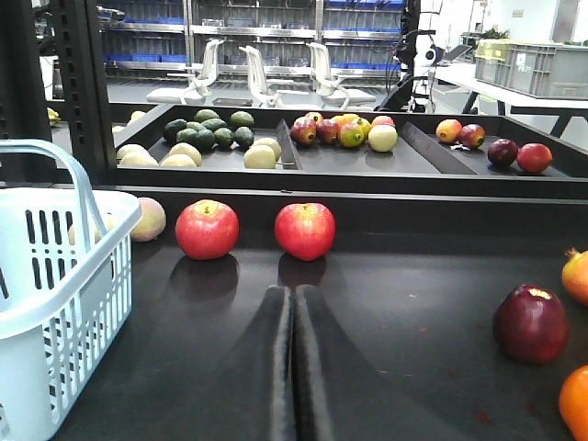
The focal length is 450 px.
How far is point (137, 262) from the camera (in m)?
0.710
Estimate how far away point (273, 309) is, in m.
0.102
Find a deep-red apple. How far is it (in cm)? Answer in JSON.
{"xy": [305, 225], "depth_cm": 69.8}
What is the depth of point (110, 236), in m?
0.452
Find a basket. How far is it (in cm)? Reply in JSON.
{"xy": [66, 289], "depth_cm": 36.8}
